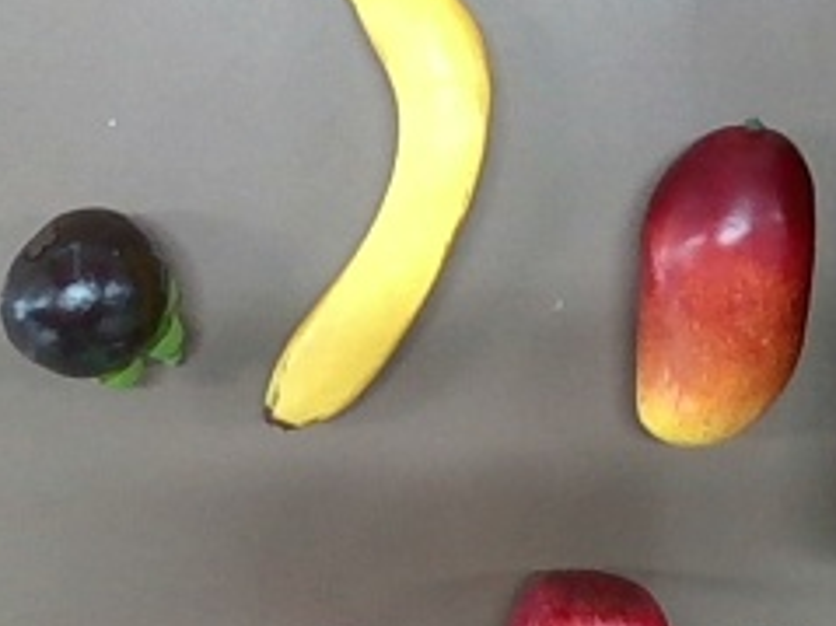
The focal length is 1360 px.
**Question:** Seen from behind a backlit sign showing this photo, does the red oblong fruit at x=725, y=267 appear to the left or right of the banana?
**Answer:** left

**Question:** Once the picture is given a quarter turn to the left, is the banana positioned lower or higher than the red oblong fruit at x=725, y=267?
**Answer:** lower

